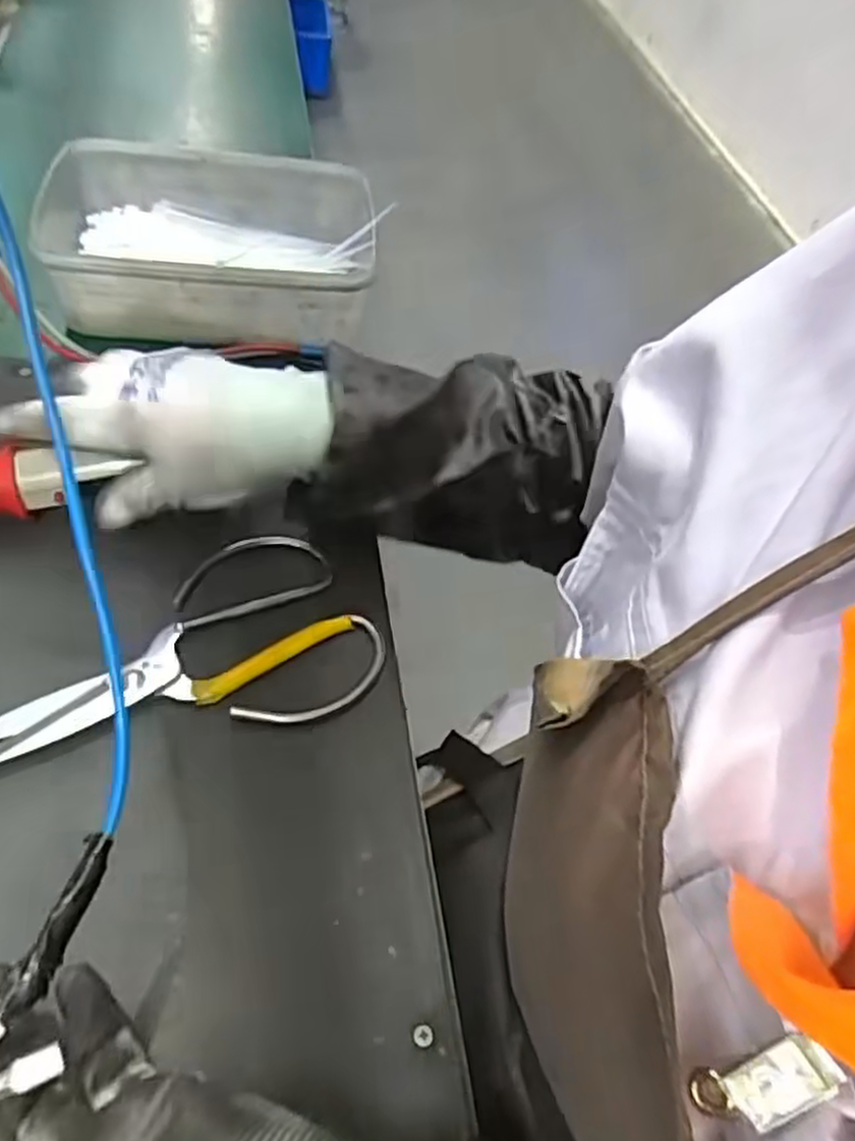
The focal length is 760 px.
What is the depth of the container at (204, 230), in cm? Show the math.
Edges: (28, 230), (375, 265)
True span: about 25.1 cm
Span in pixels = sqrt((375 - 28)^2 + (265 - 230)^2) = 349 px
Depth = focal length * true span / span in pixels = 760 * 25.1 / 349 = 54.7 cm
